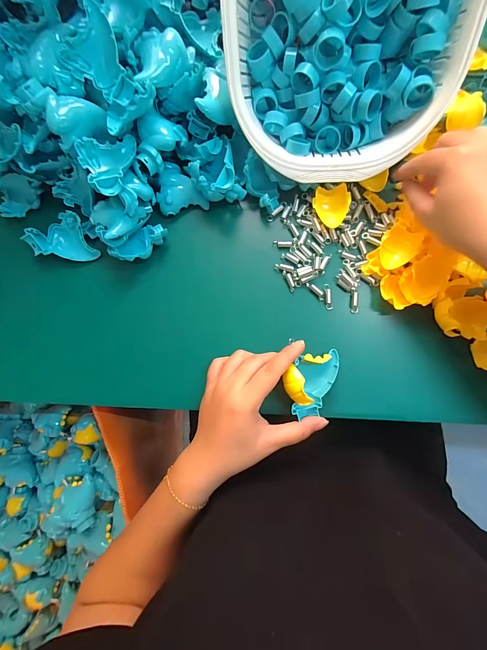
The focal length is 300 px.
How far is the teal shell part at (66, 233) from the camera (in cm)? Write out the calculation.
Edge pixels: (21, 237), (100, 255)
Real size ≈ 9.5 cm
Apparent size = √((100 − 21)² + (255 − 237)²) = 81 px
Distance = focal length × real size / apparent size = 300 × 9.5 / 81 = 35.2 cm
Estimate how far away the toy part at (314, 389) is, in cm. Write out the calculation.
Edge pixels: (309, 353), (309, 416)
Real size ≈ 6.4 cm
Apparent size = 416 − 353 = 63 px
Distance = focal length × real size / apparent size = 300 × 6.4 / 63 = 30.5 cm
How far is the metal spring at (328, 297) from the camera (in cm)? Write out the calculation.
Edge pixels: (326, 285), (328, 310)
Real size ≈ 2.8 cm
Apparent size = √((328 − 326)² + (310 − 285)²) = 25 px
Distance = focal length × real size / apparent size = 300 × 2.8 / 25 = 33.6 cm
